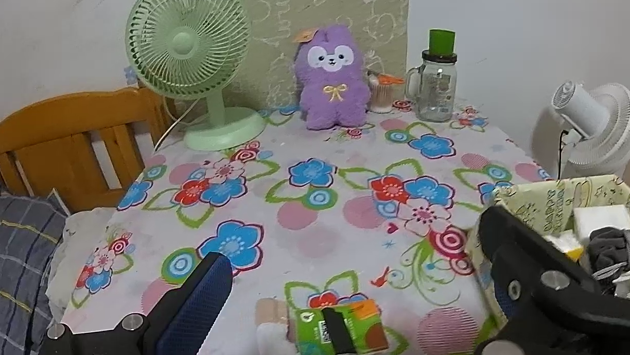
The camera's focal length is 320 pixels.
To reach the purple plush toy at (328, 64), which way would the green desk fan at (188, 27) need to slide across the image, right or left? right
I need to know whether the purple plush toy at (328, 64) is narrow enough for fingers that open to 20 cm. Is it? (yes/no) yes
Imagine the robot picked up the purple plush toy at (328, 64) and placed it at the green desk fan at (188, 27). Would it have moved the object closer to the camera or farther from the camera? closer
